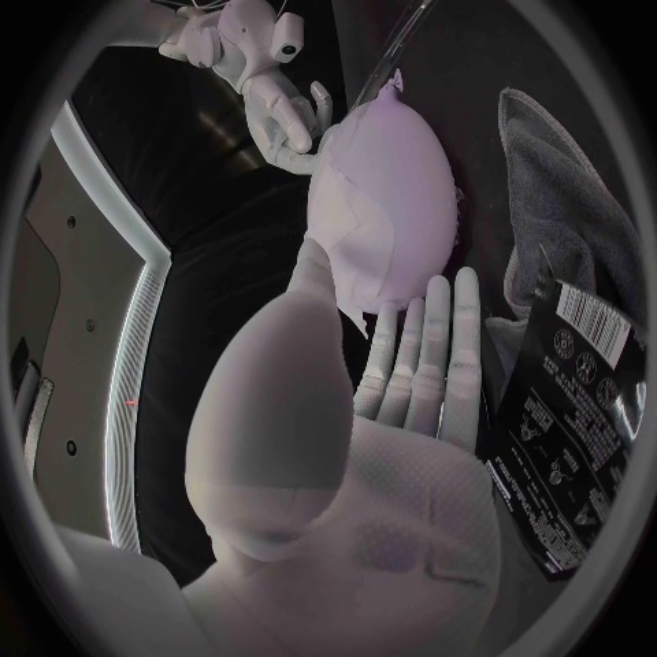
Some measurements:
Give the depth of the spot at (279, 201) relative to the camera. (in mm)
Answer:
~1033 mm
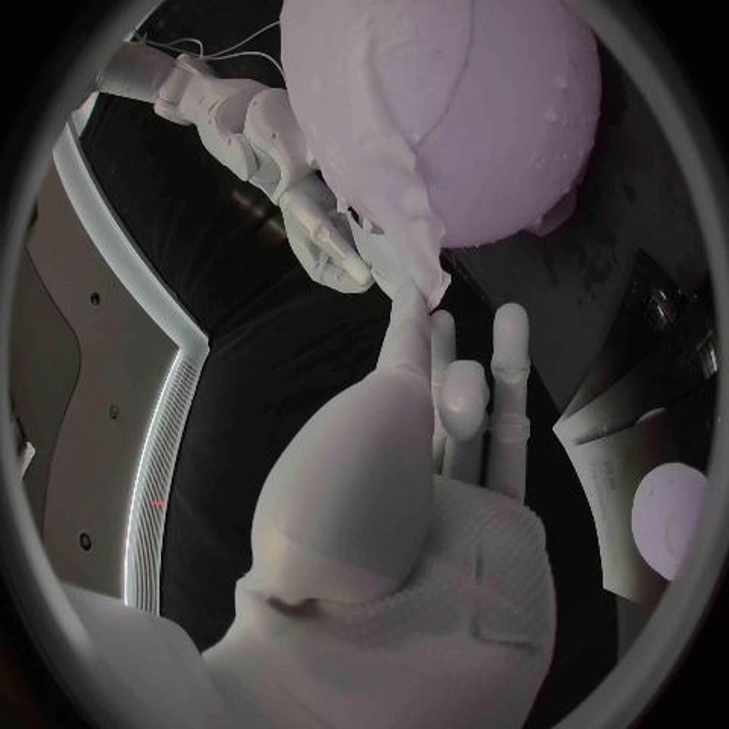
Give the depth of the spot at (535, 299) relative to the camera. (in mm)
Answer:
~174 mm
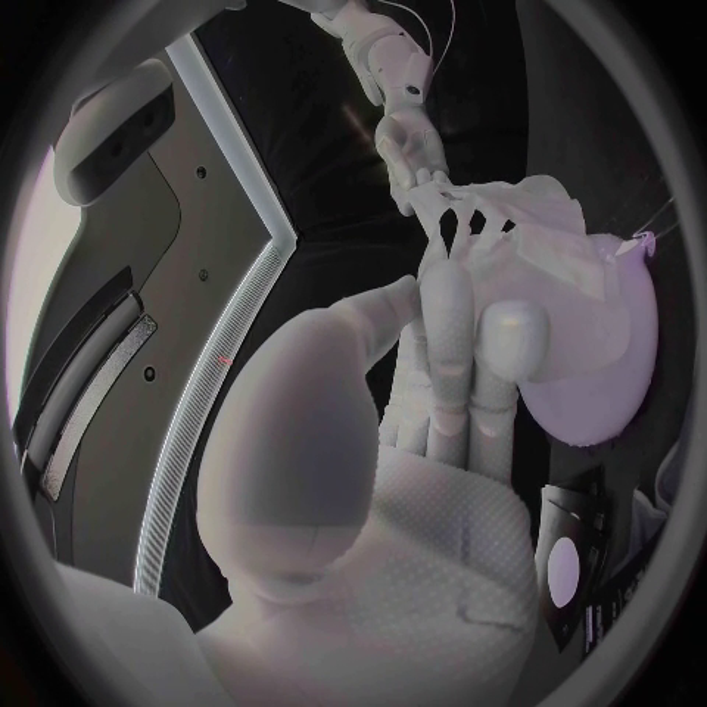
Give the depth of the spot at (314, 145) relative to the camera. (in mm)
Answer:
~926 mm
